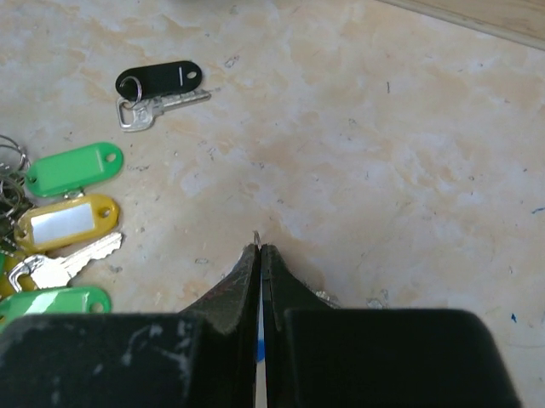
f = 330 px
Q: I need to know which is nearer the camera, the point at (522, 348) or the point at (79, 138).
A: point at (522, 348)
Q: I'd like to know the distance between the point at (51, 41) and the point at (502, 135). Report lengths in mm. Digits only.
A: 268
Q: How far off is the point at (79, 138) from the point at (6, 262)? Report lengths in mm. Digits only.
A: 73
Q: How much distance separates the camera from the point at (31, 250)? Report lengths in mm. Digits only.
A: 160
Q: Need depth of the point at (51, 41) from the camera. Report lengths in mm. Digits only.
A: 202
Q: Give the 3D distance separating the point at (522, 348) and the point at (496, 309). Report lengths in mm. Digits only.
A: 19
